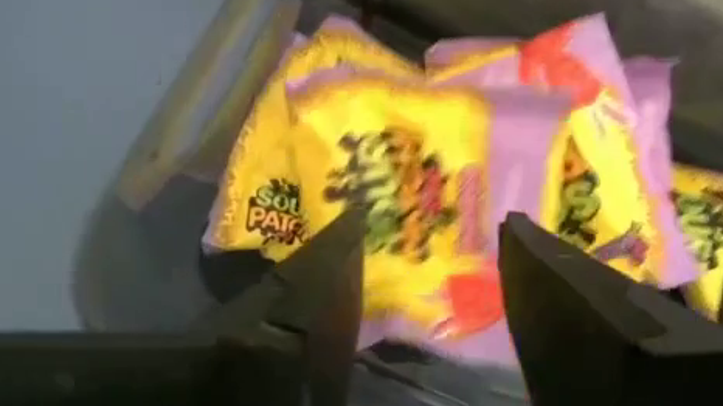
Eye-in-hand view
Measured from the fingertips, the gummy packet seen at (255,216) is 5 cm away.
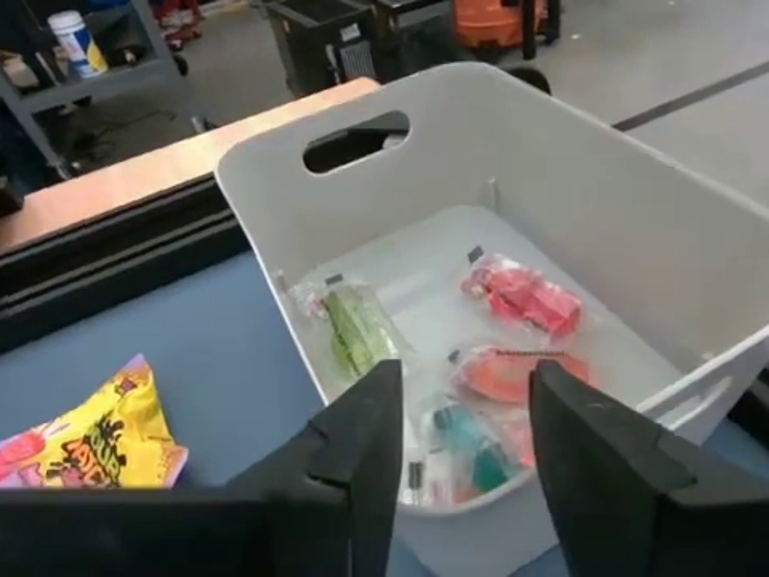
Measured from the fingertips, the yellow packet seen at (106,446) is 17 cm away.
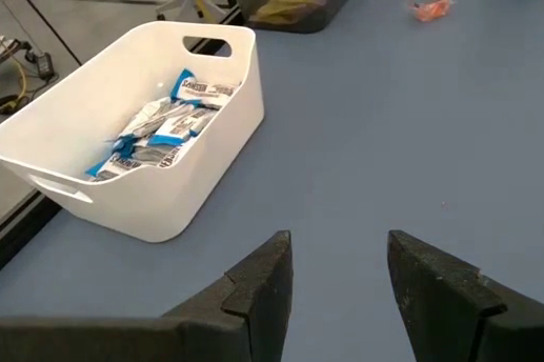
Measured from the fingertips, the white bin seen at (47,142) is 28 cm away.
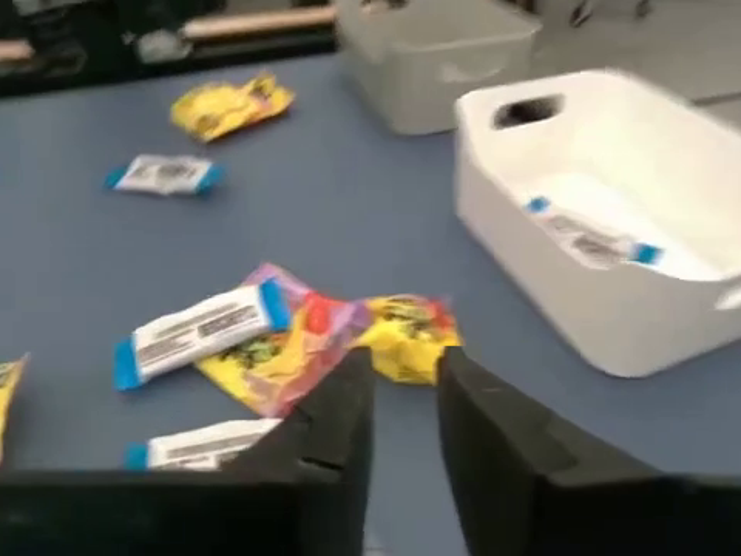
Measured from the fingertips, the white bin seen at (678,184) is 31 cm away.
